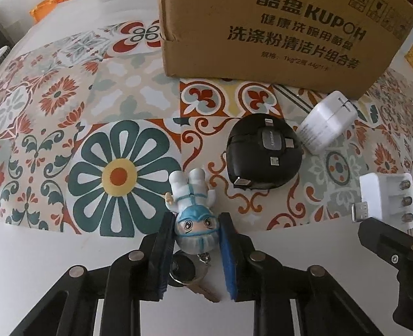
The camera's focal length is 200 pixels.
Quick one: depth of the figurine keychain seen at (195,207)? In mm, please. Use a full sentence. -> The camera is separated from the figurine keychain seen at (195,207) by 108 mm.
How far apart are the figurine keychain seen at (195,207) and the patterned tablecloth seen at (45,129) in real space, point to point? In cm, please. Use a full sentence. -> Measured point to point, the figurine keychain seen at (195,207) and the patterned tablecloth seen at (45,129) are 16.6 cm apart.
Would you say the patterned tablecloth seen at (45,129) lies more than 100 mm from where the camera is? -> yep
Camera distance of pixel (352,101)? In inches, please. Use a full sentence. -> Measured from the camera, pixel (352,101) is 7.6 in away.
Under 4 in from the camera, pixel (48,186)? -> nope
